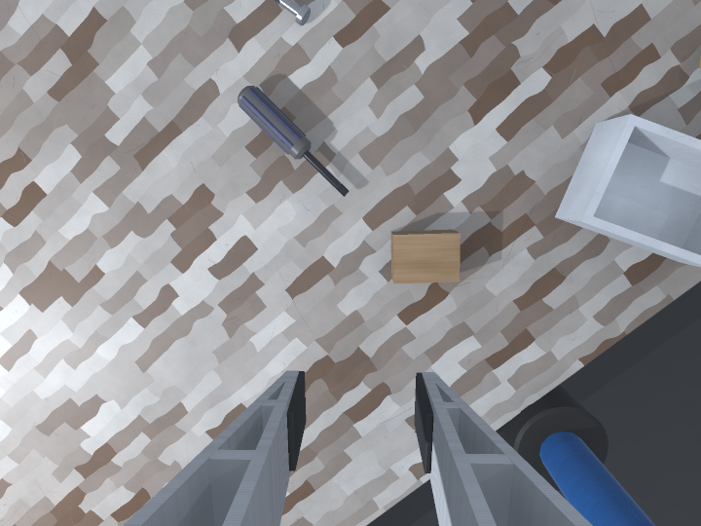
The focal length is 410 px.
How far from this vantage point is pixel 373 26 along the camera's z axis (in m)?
0.347

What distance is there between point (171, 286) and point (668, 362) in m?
0.872

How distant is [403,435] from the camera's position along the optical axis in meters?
0.416

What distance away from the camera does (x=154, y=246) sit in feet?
1.267

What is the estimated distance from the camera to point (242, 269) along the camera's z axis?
388mm

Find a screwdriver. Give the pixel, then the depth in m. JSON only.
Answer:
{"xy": [282, 131], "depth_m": 0.344}

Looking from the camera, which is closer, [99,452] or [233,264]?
[233,264]

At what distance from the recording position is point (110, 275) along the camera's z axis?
1.287ft

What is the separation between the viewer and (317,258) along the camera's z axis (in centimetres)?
38.5

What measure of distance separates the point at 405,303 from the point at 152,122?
281mm

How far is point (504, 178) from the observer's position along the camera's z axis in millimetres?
367

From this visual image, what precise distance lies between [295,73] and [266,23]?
0.046 m

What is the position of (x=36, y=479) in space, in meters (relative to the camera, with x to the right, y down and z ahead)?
(-0.331, 0.229, 0.435)

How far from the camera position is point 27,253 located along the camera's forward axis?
15.37 inches

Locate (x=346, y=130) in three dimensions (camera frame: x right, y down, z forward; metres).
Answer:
(-0.004, -0.117, 0.363)

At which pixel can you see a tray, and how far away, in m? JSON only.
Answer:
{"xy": [640, 188], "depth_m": 0.363}

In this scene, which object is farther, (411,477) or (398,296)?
(411,477)

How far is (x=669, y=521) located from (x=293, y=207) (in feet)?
2.197

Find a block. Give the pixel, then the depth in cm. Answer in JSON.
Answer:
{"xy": [425, 256], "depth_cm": 35.3}

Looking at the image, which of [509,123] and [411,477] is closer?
[509,123]
